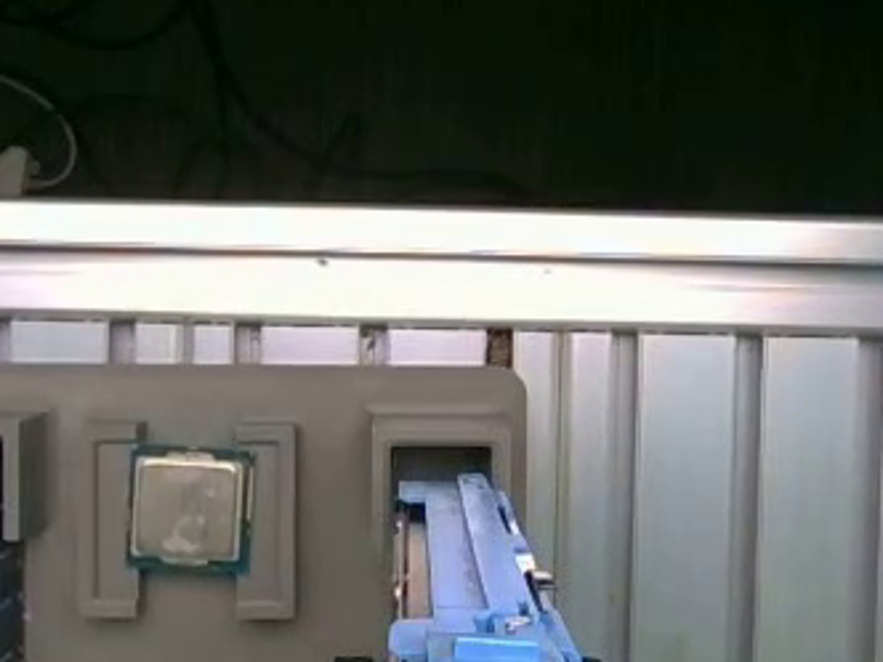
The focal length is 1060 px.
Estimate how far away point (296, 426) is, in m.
0.323
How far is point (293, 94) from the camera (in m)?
1.150
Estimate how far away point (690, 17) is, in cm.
115.6
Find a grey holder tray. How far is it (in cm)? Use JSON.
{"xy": [317, 447], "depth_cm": 32.5}
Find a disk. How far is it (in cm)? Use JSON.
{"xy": [472, 564], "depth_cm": 19.2}
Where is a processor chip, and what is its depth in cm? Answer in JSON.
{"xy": [187, 509], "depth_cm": 31.3}
